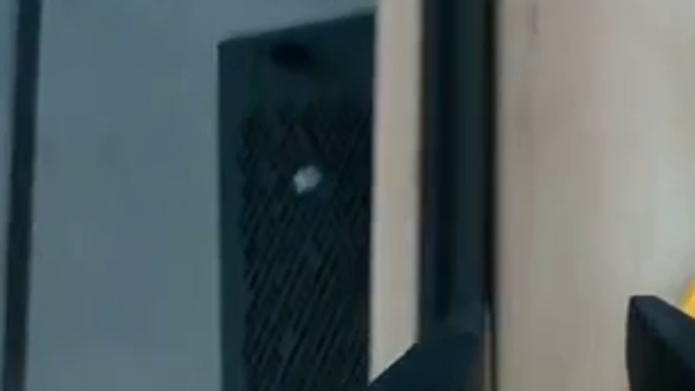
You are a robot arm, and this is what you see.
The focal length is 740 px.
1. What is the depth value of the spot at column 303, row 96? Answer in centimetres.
Roughly 60.8 cm from the viewpoint.
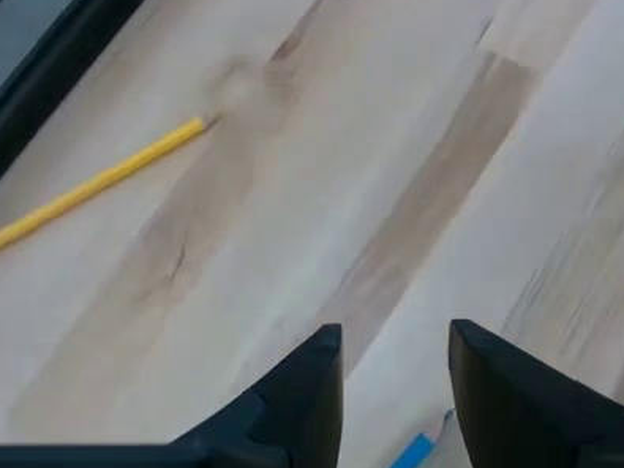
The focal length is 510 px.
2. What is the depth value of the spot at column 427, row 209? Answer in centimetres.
Roughly 24.0 cm from the viewpoint.
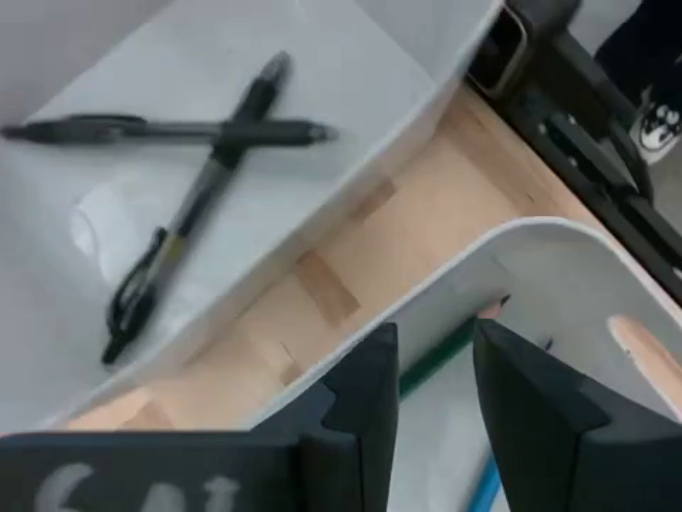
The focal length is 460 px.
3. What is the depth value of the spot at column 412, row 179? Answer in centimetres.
Roughly 19.2 cm from the viewpoint.
